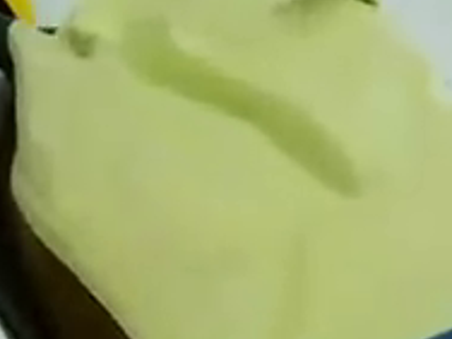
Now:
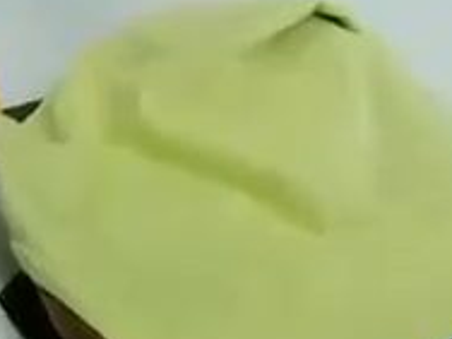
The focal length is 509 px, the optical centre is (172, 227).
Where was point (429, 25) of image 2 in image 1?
hidden
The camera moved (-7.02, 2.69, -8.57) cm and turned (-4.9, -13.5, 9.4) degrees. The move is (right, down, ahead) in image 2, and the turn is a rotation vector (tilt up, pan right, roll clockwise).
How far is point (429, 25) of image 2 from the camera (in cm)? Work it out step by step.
Same point in image 1: hidden, so can't triangulate
Depth by eye ≈ 32.8 cm
